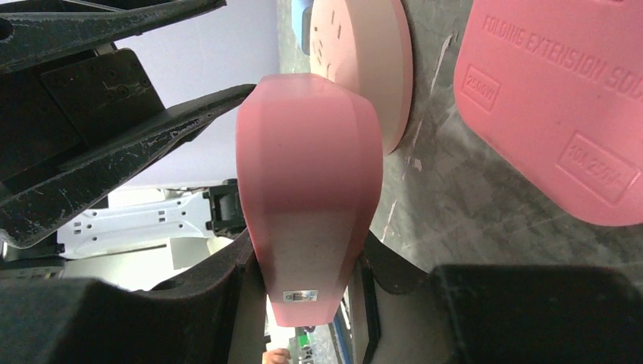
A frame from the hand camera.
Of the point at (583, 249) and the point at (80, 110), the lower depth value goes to the point at (583, 249).
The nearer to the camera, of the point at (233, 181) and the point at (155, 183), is the point at (233, 181).
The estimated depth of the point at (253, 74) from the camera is 691 mm.
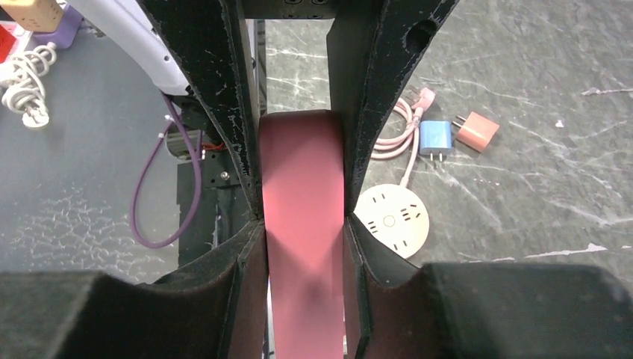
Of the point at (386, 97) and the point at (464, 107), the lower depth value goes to the point at (386, 97).
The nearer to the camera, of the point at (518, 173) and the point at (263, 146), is the point at (263, 146).
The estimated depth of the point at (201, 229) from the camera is 464 mm.
